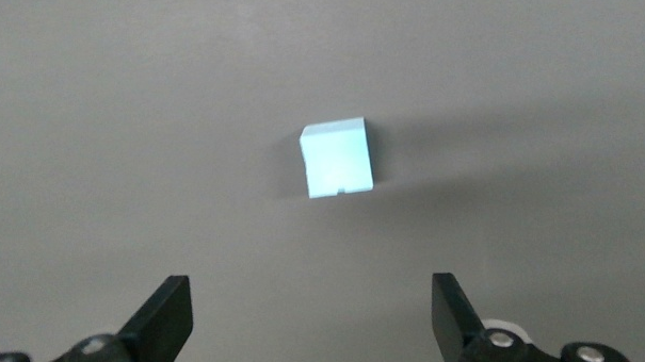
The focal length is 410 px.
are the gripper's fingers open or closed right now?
they're open, with a wide gap between them.

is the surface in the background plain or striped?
plain

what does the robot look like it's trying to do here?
it looks like it's getting ready to pick up the small pale blue block.

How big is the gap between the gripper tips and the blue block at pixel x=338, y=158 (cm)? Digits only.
21.2

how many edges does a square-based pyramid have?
eight edges

